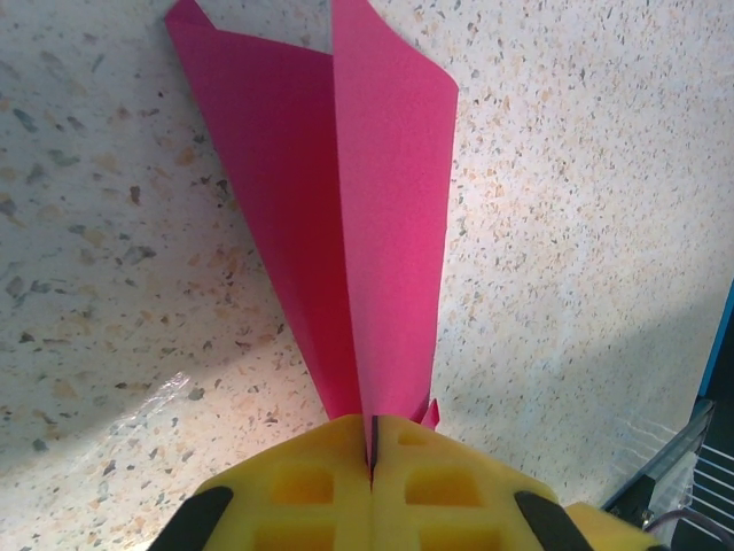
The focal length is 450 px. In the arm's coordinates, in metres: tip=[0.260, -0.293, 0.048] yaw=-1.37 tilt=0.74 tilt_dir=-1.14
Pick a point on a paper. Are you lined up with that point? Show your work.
Paper: pixel (335, 144)
Spot straight below the gripper: (281, 369)
Offset right in the image ≈ 0.017 m
Offset up in the image ≈ 0.058 m
Image right, in the arm's axes = (cos(yaw), sin(yaw)) = (cos(-1.37), sin(-1.37)) = (0.199, -0.980)
Image up, in the arm's axes = (-sin(yaw), cos(yaw)) = (0.980, 0.199)
Move = offset right · image right + offset up · image up = 0.017 · (0.199, -0.980) + 0.058 · (0.980, 0.199) = (0.060, -0.005) m
Goal = tip + move = (0.260, -0.293) + (0.060, -0.005) = (0.320, -0.298) m
Distance to move = √(0.060² + (-0.005)²) = 0.060 m
Lined up (within 0.02 m)? 0.060 ≥ 0.02, so no
